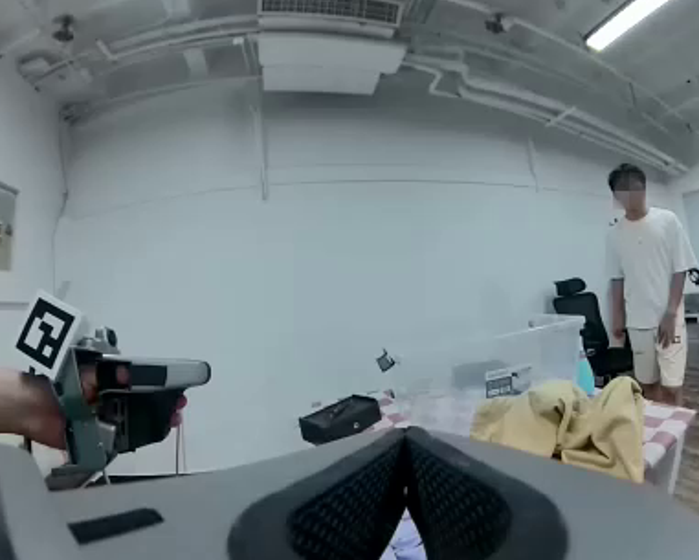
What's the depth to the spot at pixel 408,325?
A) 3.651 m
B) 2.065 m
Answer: B
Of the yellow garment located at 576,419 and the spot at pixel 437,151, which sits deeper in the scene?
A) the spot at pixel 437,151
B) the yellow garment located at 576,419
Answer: A
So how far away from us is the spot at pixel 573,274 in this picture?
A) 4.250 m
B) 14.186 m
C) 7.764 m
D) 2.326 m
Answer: D
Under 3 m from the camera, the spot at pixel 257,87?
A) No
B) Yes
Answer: B
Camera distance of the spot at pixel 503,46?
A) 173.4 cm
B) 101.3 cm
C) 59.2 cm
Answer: A
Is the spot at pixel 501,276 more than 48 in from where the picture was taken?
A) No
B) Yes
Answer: B
